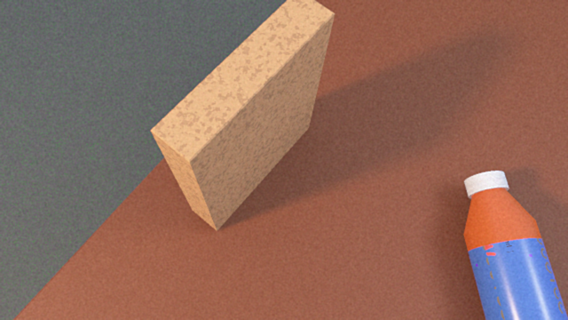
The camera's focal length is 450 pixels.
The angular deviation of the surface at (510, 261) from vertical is 63°.
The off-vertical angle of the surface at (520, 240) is 86°.
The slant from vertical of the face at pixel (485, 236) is 38°.
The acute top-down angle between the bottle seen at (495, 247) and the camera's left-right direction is 83°.
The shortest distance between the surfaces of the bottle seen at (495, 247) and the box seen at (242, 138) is 13.3 cm.
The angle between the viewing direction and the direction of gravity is 22°.
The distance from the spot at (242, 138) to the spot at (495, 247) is 19.7 cm.
